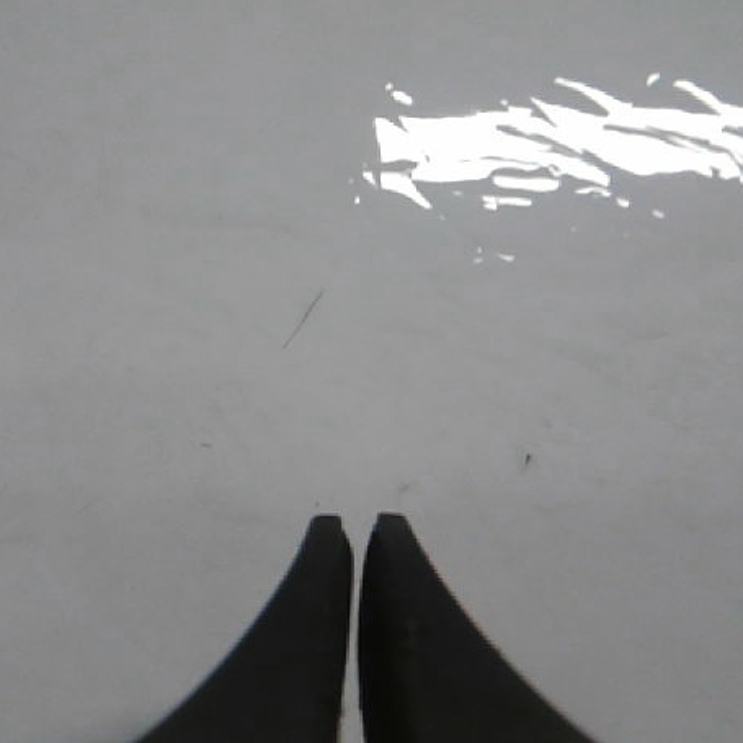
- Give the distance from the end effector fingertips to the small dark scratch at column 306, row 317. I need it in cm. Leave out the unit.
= 9.7
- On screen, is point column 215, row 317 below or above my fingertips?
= above
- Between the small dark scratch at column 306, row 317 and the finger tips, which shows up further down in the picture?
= the finger tips
